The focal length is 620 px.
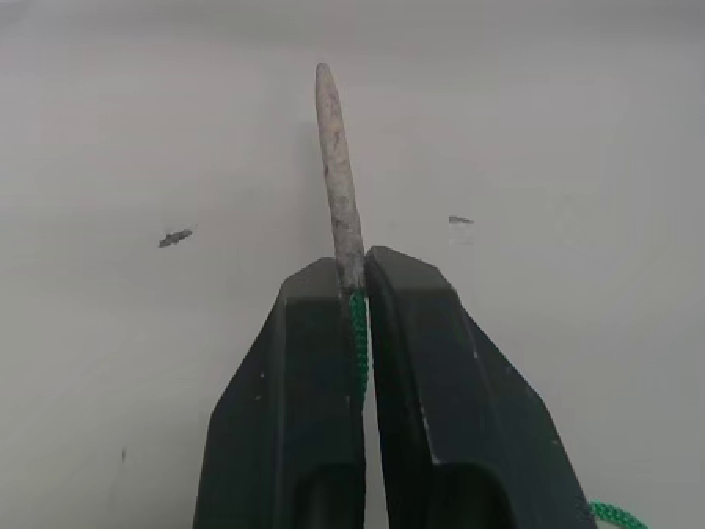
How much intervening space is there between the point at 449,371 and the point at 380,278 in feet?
0.072

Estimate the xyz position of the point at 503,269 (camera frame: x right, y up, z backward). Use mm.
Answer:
(28, -1, -121)

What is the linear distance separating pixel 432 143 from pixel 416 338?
0.070 m

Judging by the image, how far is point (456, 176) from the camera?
0.129 metres

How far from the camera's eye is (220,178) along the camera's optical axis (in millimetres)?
132

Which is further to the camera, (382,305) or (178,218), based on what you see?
(178,218)

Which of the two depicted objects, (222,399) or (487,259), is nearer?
(222,399)

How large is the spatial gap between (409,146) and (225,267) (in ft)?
0.153

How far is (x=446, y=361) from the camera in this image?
6.9 cm

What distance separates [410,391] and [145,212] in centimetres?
8.5

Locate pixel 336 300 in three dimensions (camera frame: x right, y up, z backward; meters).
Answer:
(-0.002, -0.005, -0.081)

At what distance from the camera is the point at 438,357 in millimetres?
70

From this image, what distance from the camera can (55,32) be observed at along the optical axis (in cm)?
15.4

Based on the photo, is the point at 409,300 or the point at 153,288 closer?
the point at 409,300

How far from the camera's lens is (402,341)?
72 millimetres

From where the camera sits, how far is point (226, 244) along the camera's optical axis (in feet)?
0.412

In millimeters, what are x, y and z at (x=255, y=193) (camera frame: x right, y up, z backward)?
(-21, 15, -130)

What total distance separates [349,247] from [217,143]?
0.047m

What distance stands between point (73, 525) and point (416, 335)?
7.4cm

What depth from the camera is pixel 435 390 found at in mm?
66

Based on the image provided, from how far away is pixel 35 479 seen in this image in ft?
0.357
